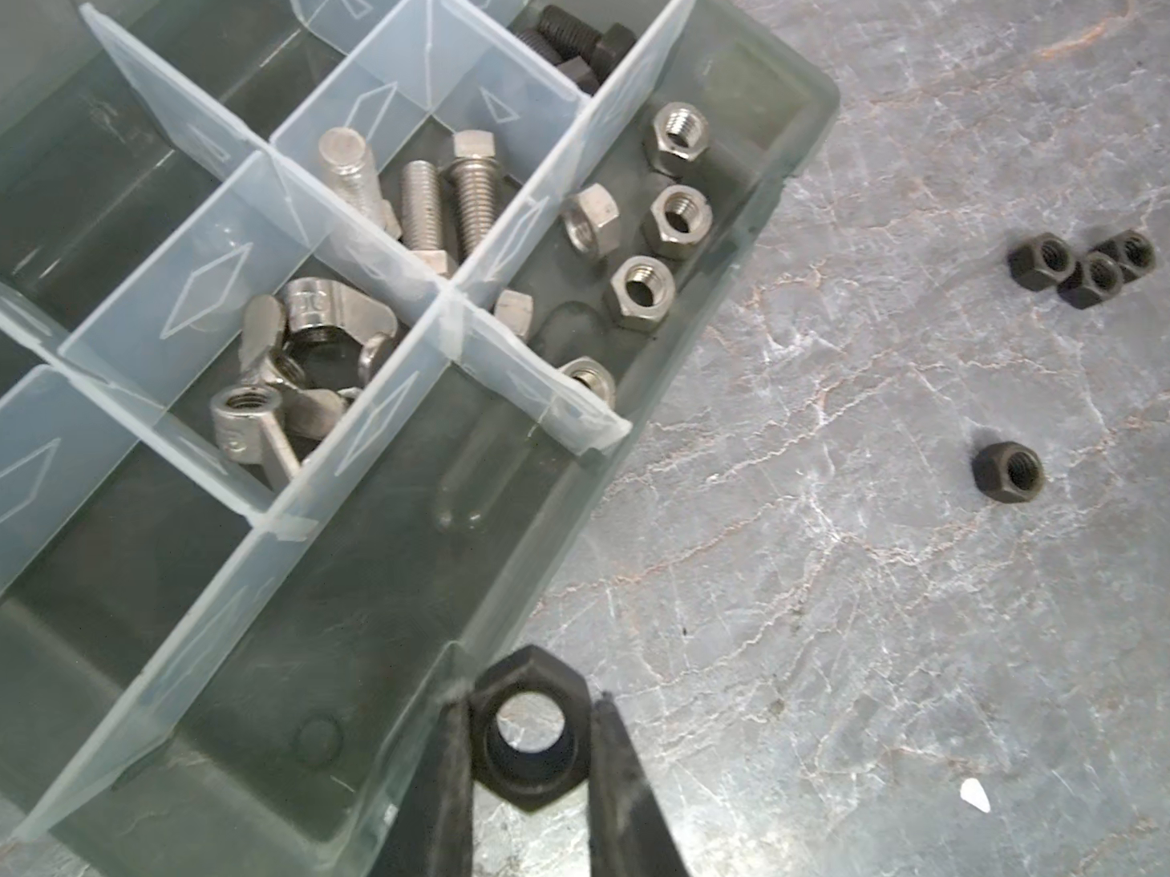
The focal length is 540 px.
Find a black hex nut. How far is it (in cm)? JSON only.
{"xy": [1039, 260], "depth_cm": 23.8}
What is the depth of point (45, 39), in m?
0.20
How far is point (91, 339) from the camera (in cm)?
13.3
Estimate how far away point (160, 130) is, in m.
0.19
